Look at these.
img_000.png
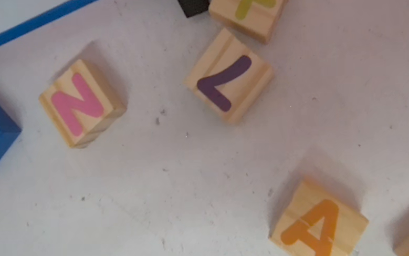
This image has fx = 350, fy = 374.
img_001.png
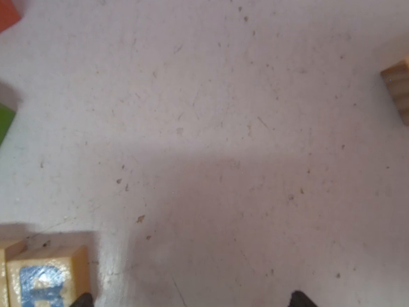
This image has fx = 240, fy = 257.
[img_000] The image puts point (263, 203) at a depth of 17.3 centimetres.
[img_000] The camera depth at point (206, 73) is 16.5 centimetres.
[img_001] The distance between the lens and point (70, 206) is 11.4 centimetres.
